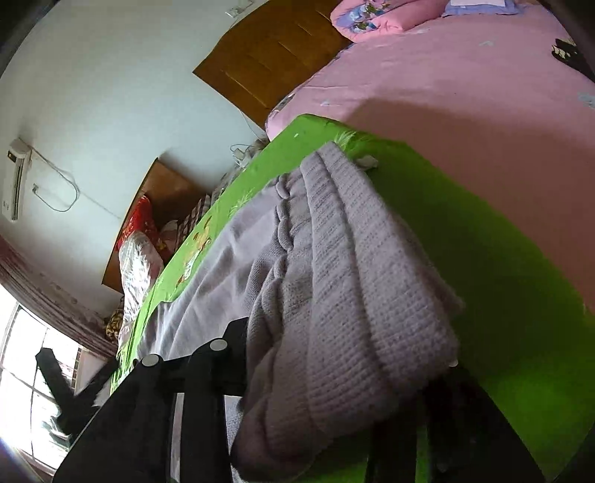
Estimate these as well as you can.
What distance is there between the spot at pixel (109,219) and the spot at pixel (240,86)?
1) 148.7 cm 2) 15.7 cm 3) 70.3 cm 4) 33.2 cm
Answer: 1
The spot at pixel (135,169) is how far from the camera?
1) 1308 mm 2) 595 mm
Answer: 1
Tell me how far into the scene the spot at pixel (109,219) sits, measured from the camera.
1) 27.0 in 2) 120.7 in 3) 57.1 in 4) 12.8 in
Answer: 3
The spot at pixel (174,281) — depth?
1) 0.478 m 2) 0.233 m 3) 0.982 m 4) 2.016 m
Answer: 1
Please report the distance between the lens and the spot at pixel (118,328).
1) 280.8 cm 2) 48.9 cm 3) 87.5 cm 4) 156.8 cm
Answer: 4
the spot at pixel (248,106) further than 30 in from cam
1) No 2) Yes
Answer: 2
